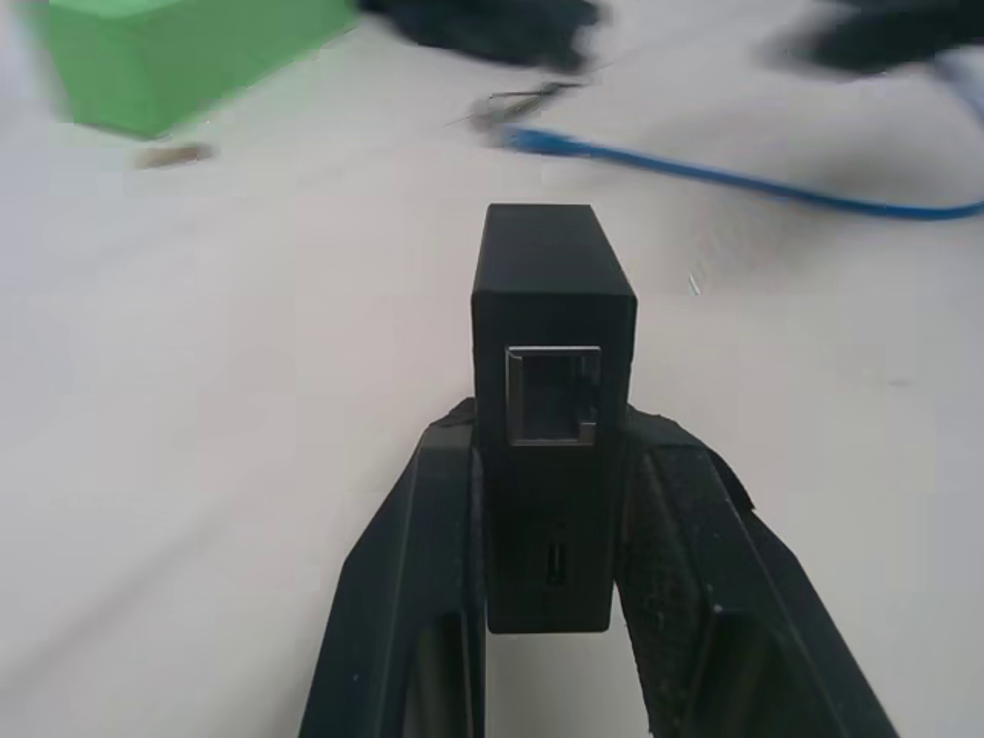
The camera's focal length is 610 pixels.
**How wide do my fingers need to spread to hold the small black box?**
19 millimetres.

**What is the longest measurement of the small black box?
a: 24 millimetres
b: 118 millimetres
c: 70 millimetres
d: 41 millimetres**
c

